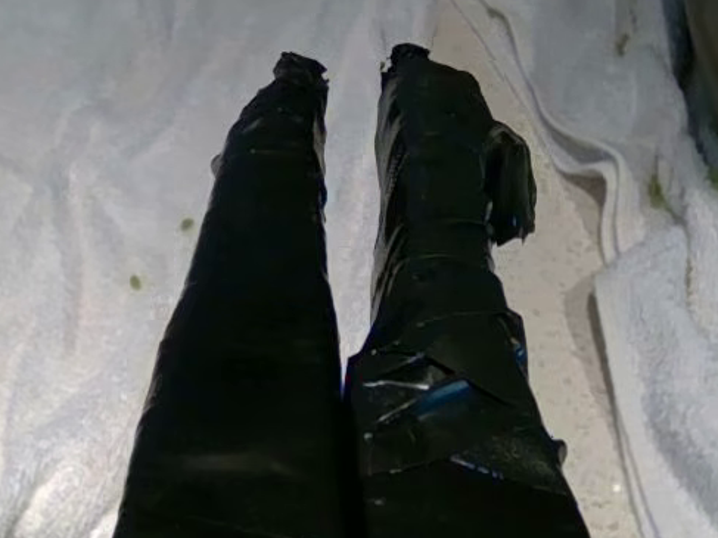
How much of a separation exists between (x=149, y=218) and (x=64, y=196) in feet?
0.135

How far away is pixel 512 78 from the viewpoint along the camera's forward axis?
527 mm

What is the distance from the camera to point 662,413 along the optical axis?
1.252 ft

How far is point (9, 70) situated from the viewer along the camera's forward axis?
0.471m

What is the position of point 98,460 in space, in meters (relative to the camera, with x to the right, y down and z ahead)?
(-0.095, 0.069, 0.346)

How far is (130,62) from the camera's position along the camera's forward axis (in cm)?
49.1

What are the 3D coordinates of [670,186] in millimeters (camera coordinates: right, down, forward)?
(135, -38, 454)

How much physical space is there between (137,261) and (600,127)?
0.238 m

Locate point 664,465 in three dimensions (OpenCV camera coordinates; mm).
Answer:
(106, 69, 374)

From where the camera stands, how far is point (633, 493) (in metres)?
0.370

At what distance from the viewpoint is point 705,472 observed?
0.368 meters

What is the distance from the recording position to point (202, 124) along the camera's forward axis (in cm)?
46.6

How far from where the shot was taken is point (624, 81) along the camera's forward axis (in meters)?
0.510

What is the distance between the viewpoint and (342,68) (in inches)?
20.02

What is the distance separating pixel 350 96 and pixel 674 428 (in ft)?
0.693
